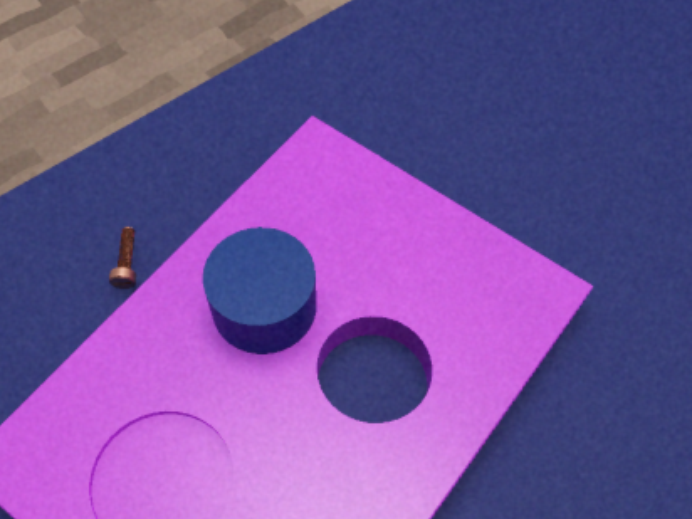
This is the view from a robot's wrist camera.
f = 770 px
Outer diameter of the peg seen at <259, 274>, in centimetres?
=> 4 cm
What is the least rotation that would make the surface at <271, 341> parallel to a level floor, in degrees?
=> 90 deg
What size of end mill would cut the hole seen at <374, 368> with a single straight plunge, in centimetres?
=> 5 cm
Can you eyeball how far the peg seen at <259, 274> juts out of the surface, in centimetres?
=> 3 cm
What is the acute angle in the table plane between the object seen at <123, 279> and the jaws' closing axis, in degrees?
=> 89 deg
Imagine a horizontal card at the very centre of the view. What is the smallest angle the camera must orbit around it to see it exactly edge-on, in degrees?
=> 59 deg
